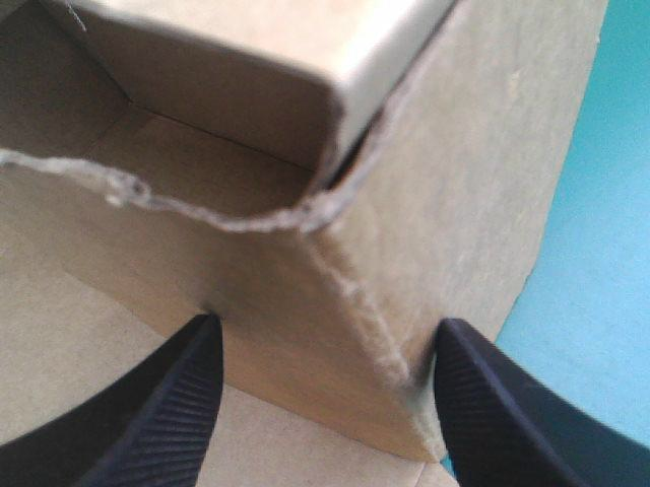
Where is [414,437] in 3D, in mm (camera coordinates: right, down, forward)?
(27, 65, 151)

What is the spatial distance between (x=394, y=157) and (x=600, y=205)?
21.0cm

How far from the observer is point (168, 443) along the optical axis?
8.5 centimetres

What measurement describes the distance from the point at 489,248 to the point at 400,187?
0.237 feet

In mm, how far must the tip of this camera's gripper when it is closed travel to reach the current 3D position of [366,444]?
108

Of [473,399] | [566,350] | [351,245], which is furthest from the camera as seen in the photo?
[566,350]

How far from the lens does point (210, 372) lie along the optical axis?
0.359 feet

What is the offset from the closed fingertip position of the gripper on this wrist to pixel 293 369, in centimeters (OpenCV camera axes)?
(-1.0, 0.9, 1.6)

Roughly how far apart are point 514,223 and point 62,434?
128 mm

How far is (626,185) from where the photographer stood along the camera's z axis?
0.24 m

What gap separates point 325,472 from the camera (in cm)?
20.9

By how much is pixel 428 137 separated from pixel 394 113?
0.52 inches

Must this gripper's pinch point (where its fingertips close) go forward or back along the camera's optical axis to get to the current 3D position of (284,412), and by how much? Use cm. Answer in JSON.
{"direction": "forward", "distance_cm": 10.2}

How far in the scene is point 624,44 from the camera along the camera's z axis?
27.9 cm

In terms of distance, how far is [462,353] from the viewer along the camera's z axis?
4.02 inches

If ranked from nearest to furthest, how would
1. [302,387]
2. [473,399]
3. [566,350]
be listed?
[473,399], [302,387], [566,350]

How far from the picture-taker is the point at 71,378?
254mm

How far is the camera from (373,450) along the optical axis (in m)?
0.21

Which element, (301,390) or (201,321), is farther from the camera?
(301,390)

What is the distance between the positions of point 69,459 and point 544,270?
21.4 centimetres

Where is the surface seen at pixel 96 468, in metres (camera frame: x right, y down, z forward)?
(-0.027, 0.030, 0.061)

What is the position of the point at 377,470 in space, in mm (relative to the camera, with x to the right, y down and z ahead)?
(22, 102, 205)

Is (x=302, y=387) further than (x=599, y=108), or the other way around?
(x=599, y=108)

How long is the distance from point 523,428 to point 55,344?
0.26m

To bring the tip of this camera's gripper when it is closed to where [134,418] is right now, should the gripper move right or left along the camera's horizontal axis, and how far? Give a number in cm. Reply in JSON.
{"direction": "left", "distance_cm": 2.9}

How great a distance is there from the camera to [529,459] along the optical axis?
0.236 feet
